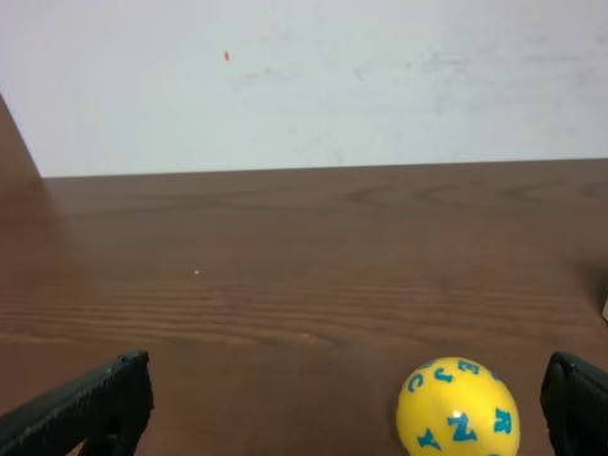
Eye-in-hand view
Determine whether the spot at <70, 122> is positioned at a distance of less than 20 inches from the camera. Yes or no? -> No.
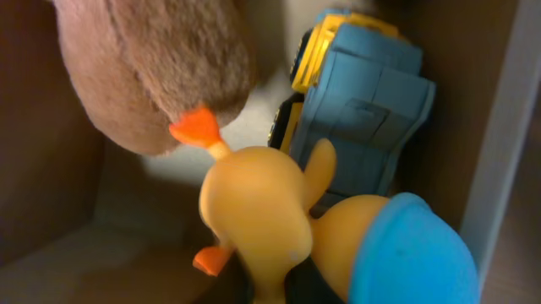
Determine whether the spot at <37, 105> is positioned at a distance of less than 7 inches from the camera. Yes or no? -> Yes.
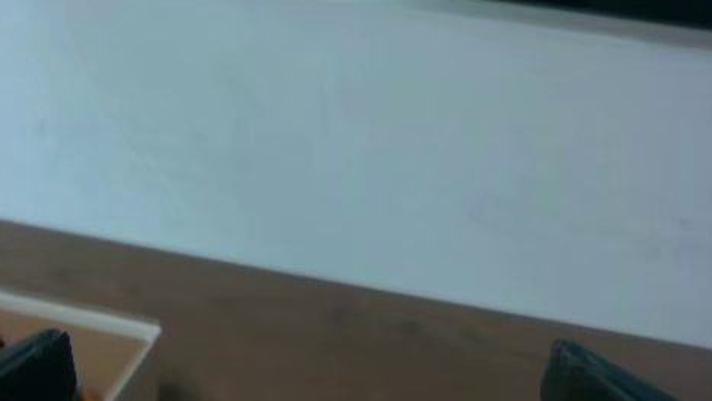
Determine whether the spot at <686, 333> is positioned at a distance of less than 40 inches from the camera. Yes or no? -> Yes.
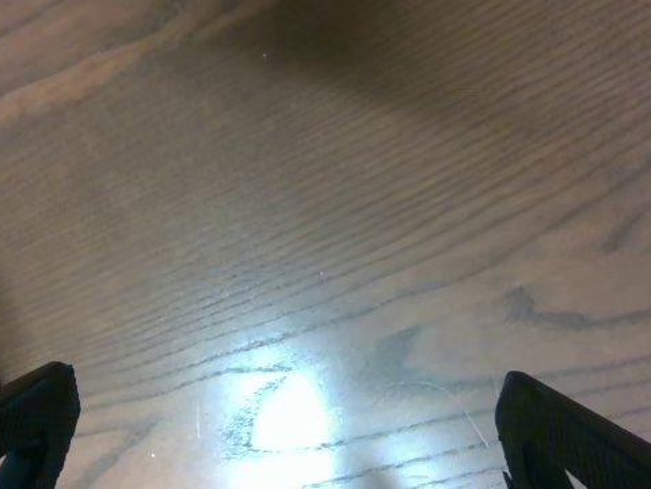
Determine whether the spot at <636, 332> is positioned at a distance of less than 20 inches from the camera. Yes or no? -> Yes.
